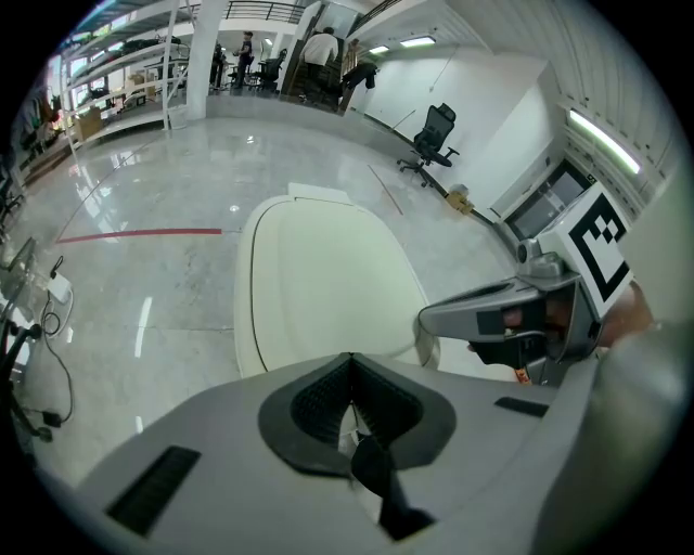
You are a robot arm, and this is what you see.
In the actual world, the trash bin lid located at (325,283) is how far from the spot at pixel (468,263)?
Answer:
157.2cm
At what distance from the camera does the trash bin lid located at (325,283) appear?
Answer:
14.8cm
Ranking the spot at pixel (460,292) and the spot at pixel (213,271) by distance from the camera, which comes out farther?
Answer:
the spot at pixel (460,292)
